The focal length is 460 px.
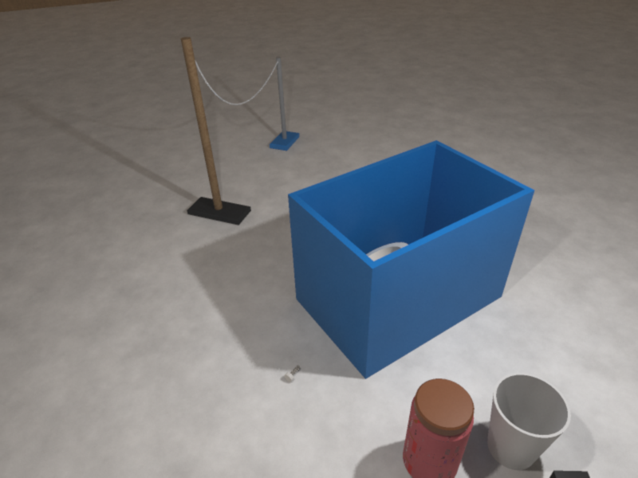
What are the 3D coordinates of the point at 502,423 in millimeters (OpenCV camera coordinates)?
(210, 212, 529)

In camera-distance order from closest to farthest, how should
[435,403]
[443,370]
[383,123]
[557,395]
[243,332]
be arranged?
1. [435,403]
2. [557,395]
3. [443,370]
4. [243,332]
5. [383,123]

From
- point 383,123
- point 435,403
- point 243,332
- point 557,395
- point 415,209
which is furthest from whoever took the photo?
point 383,123

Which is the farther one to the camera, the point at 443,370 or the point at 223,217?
the point at 223,217

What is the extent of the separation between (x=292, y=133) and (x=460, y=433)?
3.243 feet

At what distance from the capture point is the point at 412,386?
671mm

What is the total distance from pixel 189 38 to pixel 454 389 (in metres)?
0.699

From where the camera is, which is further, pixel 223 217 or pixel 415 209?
pixel 223 217

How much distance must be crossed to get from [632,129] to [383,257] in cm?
114.9

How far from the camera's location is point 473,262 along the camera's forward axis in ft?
2.237

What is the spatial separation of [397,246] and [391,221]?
95mm

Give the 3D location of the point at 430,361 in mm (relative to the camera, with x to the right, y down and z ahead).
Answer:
(170, 187, 706)

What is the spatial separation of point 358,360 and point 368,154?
0.685 metres

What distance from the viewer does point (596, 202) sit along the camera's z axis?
1.027 m

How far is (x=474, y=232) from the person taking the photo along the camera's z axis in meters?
0.637

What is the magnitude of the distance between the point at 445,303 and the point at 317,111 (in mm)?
939

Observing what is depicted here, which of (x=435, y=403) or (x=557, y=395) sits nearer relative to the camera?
(x=435, y=403)

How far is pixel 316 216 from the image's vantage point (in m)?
0.634

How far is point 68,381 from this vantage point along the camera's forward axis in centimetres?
69.4

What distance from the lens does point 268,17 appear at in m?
2.468

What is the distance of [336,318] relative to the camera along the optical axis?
69.4cm

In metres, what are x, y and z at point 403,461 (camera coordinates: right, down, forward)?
(0.106, 0.279, 0.577)

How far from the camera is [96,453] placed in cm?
60.5
